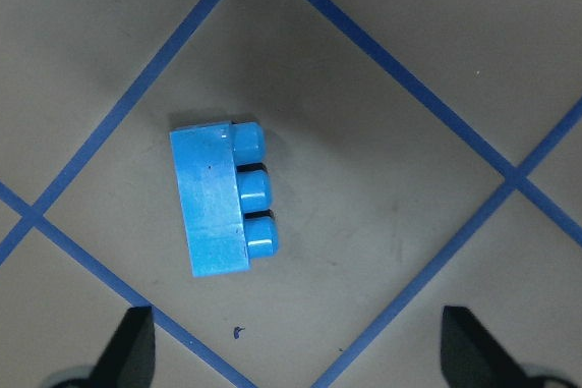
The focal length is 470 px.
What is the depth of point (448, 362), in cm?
14.1
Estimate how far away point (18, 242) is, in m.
0.328
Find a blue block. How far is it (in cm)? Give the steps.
Pixel: (219, 194)
Edges: (215, 123), (236, 271)
Size in pixels = √((236 - 215)² + (271 - 123)²) = 149 px
Actual size ≈ 9.5 cm
Distance = focal length · actual size / size in pixels = 470 · 9.5 / 149 = 30.0 cm
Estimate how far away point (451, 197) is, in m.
0.325
